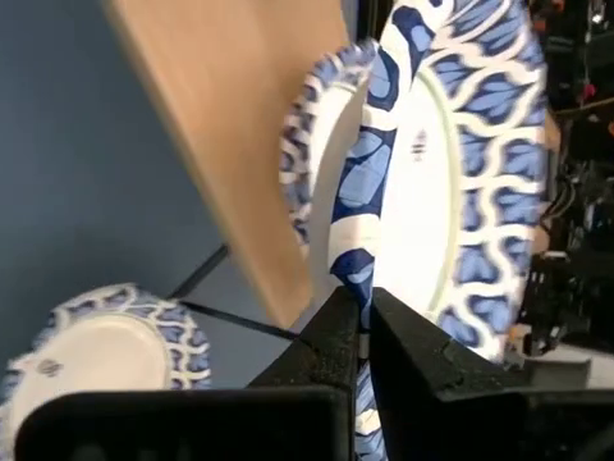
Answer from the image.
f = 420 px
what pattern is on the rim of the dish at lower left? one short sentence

It has a blue and white pattern with wavy white bands.

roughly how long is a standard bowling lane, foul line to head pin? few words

About 60 feet

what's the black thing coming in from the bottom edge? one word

Gripper

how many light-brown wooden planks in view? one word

One

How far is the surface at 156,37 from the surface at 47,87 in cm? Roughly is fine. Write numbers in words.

fourteen centimetres

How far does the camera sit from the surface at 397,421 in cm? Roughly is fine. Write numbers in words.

eight centimetres

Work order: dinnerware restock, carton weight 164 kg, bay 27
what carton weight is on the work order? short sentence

The carton weight is 164 kg.

